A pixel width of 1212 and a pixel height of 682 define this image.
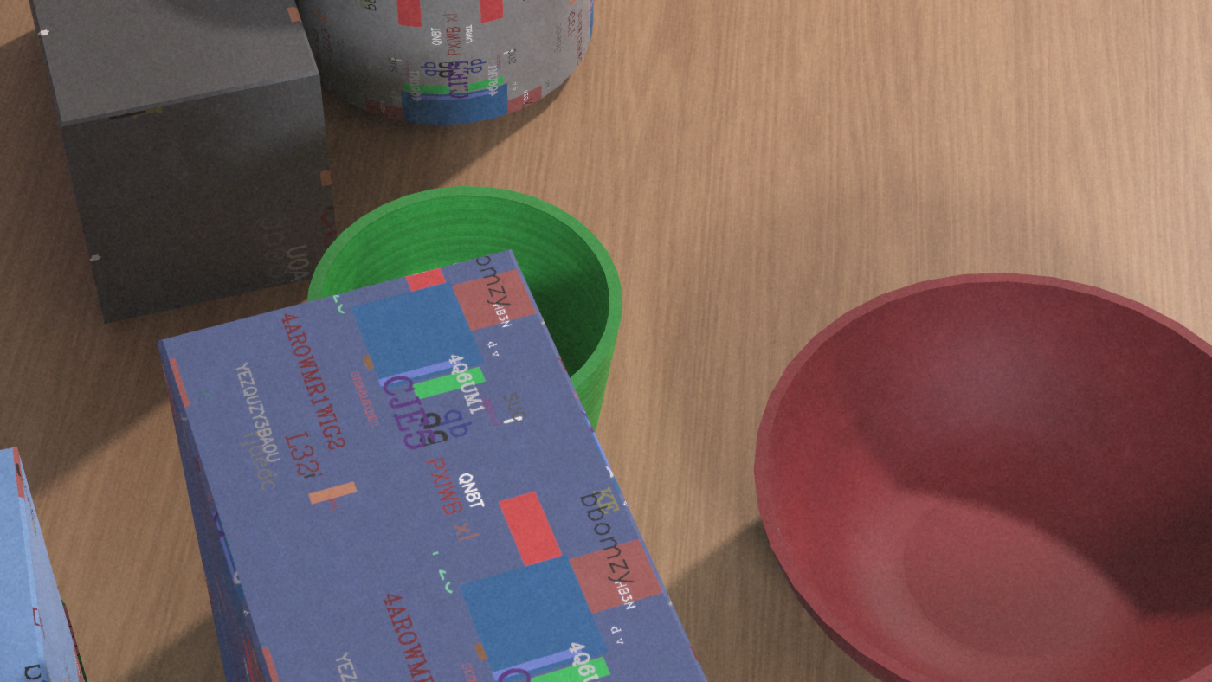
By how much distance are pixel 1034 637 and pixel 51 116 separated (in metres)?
0.33

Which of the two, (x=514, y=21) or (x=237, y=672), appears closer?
(x=237, y=672)

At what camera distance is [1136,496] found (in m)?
0.62

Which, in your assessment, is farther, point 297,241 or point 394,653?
point 297,241

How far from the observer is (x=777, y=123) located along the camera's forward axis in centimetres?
71.6

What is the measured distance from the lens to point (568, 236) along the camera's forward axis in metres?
0.57

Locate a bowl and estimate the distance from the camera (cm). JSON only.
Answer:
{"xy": [998, 485], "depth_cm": 62.7}

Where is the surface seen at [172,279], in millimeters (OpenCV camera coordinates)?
(-118, -17, 657)

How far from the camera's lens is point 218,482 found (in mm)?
364

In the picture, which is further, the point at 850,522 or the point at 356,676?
the point at 850,522

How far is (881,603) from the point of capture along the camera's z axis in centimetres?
60.2

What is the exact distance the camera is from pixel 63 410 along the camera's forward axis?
0.64m

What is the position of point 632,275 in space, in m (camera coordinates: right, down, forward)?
(0.007, -0.018, 0.677)

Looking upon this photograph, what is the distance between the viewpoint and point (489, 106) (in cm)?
70.3

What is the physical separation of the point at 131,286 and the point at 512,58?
5.02 inches

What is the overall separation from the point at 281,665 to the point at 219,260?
1.070 feet

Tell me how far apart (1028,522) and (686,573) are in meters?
0.09

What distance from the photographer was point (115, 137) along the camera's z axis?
61.2 centimetres
